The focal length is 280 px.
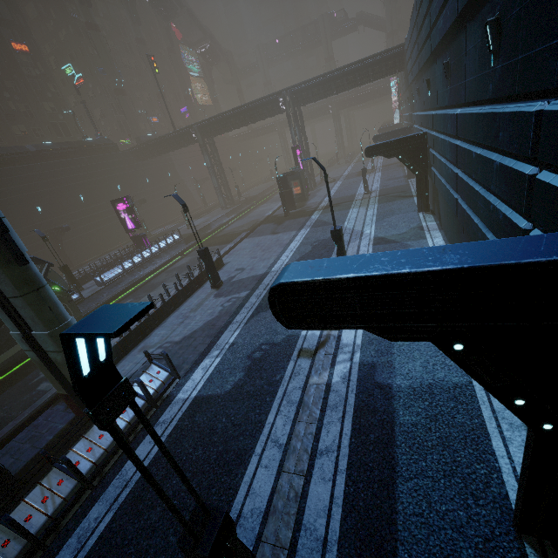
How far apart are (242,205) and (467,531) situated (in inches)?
1742

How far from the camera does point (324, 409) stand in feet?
24.3

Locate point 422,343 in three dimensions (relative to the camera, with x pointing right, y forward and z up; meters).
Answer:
(4.39, 8.53, -1.96)

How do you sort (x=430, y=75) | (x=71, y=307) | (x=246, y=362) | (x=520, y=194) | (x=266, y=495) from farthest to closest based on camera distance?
(x=71, y=307), (x=430, y=75), (x=246, y=362), (x=266, y=495), (x=520, y=194)

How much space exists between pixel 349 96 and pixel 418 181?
52.8m

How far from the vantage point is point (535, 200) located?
176 inches

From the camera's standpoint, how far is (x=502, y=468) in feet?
17.2

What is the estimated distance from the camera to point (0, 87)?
3738 cm

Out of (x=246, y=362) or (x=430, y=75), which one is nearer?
(x=246, y=362)

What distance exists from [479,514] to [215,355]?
8429 mm

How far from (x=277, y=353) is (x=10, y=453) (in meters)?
9.08

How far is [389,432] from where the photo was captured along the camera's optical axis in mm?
6406

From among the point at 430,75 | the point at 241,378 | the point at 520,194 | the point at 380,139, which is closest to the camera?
the point at 520,194

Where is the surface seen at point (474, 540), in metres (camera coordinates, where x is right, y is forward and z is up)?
(3.16, 4.50, -4.23)

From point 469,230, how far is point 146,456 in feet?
37.9

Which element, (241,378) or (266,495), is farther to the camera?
(241,378)

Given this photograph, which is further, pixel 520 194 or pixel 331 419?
pixel 331 419

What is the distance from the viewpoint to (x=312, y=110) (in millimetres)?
63344

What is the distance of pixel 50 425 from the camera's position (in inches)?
380

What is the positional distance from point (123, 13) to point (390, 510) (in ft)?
285

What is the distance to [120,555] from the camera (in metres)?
5.61

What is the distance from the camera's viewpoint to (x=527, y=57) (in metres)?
4.81

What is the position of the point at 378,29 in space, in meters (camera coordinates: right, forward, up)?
(23.28, 65.06, 58.25)
